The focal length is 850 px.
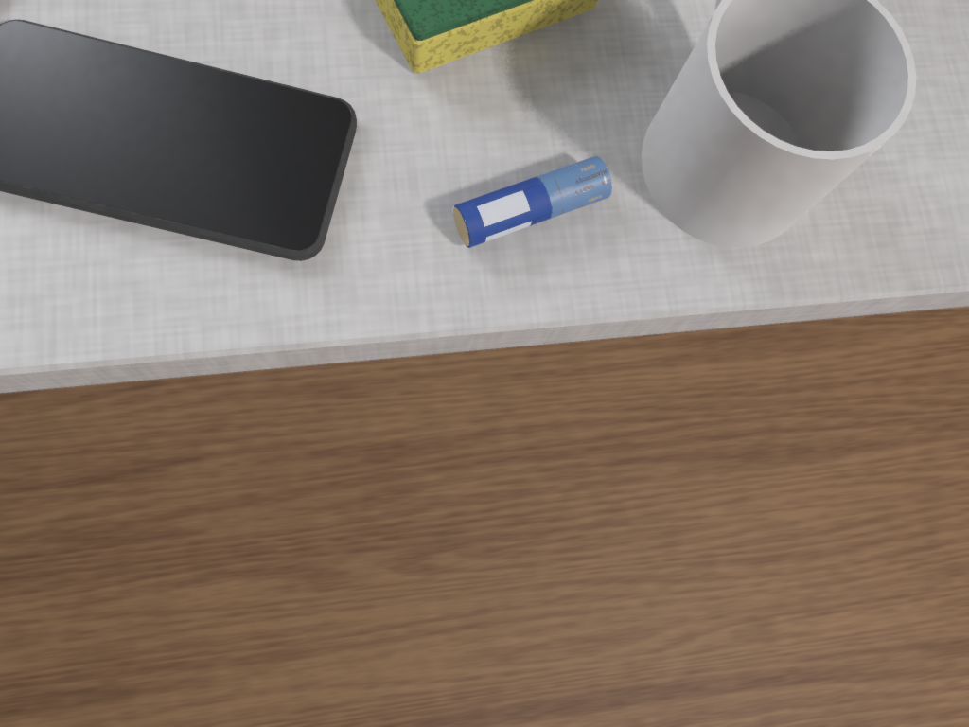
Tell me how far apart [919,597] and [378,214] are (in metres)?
1.229

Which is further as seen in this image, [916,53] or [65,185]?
[916,53]

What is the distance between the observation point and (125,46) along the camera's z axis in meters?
0.350

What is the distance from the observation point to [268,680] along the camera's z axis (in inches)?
45.09

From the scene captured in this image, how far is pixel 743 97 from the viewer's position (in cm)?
38.2

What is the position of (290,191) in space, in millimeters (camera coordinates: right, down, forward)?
(-78, -69, 342)

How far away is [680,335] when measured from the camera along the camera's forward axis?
1.339 m

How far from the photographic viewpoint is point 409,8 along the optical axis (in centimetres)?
34.5

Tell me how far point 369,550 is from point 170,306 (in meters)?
0.917

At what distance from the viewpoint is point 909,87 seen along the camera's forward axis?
30.2 centimetres

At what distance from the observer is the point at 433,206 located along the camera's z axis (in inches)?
14.03

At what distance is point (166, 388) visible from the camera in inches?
48.35

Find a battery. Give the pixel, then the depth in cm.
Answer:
[532, 201], 34.2 cm

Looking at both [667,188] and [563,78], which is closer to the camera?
[667,188]

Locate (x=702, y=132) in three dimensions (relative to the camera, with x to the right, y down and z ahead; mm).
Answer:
(80, -85, 312)

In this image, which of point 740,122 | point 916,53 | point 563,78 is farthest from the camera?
point 916,53

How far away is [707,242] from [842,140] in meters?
0.067

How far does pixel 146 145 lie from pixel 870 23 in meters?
0.283
